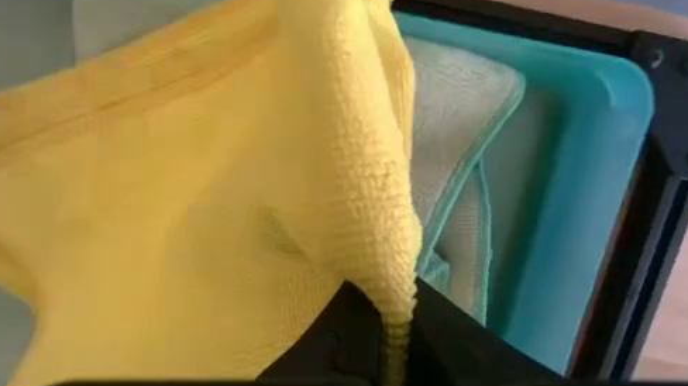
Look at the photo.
range to the point at column 382, row 290 ... 8.5 centimeters.
the pale towel at column 465, row 113 range from camera ... 18.9 centimeters.
the teal tray at column 571, row 196 distance from lens ... 20.7 centimeters.
the point at column 635, row 296 z distance from camera ... 23.3 centimeters.
d(the teal tray at column 571, row 196, the point at column 382, row 290) ... 15.6 centimeters.
the point at column 633, row 103 distance to camera ... 17.8 centimeters.
distance the point at column 649, row 48 to the point at column 633, row 103 ... 4.7 centimeters.
the point at column 652, row 150 camera range ... 21.4 centimeters.
